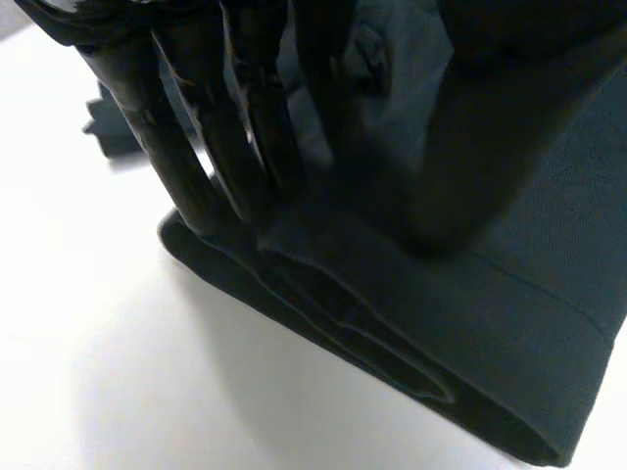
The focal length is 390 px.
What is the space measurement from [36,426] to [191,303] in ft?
0.433

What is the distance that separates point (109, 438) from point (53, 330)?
0.103 metres

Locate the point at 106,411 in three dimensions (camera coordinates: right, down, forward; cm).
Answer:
(-14.8, 12.4, 27.1)

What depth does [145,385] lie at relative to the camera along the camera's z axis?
0.917ft

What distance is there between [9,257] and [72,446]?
0.188m

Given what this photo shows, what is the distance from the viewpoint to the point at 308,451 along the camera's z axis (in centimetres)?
25.0

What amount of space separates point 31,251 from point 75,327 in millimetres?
98

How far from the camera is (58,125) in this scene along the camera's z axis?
441mm

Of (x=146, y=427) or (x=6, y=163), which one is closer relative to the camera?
(x=146, y=427)

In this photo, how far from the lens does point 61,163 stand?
1.338ft

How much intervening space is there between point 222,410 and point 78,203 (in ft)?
0.831

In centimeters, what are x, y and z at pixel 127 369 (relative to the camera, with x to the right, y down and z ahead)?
(-14.0, 9.8, 28.6)

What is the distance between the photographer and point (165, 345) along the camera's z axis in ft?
0.967

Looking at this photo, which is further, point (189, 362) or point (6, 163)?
point (6, 163)

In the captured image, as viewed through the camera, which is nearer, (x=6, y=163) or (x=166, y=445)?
(x=166, y=445)

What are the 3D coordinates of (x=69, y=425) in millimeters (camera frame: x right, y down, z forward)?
(-172, 131, 267)

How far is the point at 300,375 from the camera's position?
277mm

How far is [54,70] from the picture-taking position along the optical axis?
0.500 m

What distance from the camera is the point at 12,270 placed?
337mm

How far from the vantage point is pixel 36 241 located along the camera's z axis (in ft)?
1.159

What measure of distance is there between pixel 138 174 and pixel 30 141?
15.1 centimetres
